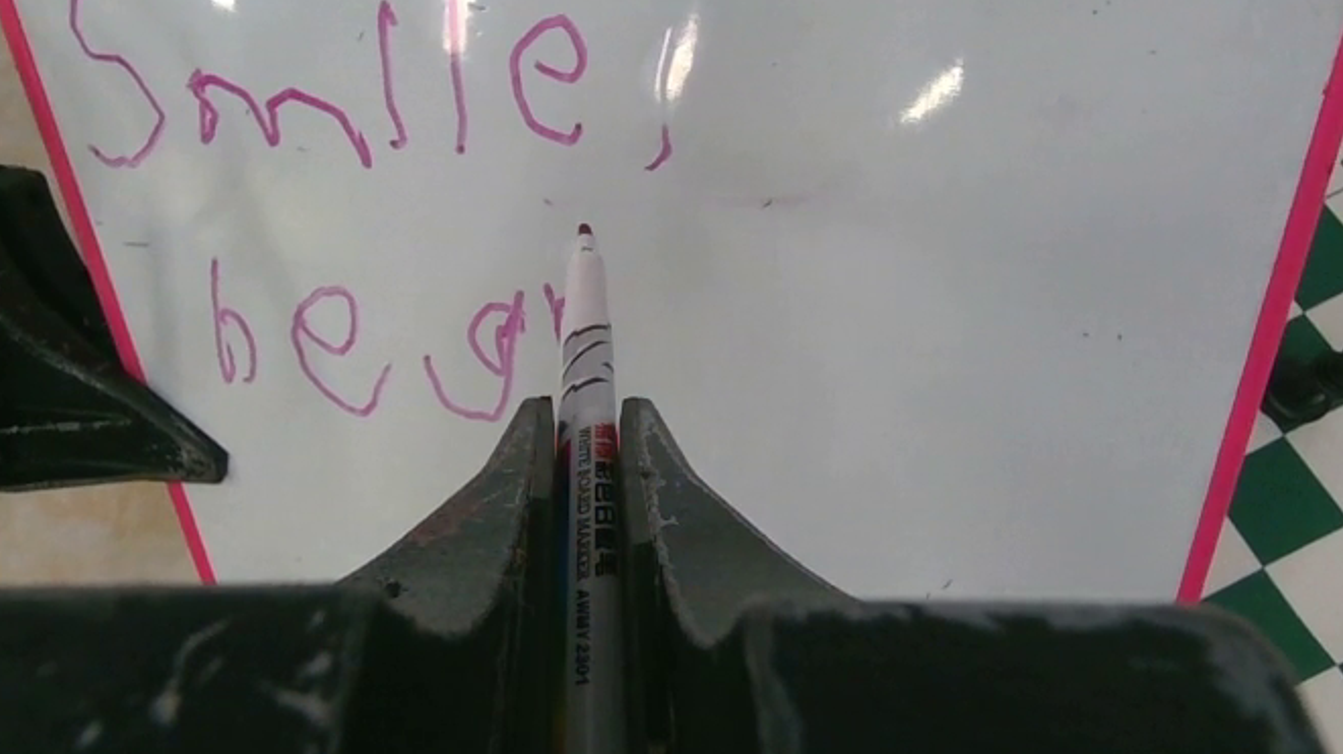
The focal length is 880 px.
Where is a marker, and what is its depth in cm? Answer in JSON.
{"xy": [586, 348], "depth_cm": 15.4}
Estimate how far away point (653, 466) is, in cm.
10.7
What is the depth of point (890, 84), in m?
0.208
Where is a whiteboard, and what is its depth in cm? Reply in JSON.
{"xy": [921, 80], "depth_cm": 20.6}
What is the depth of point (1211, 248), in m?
0.212
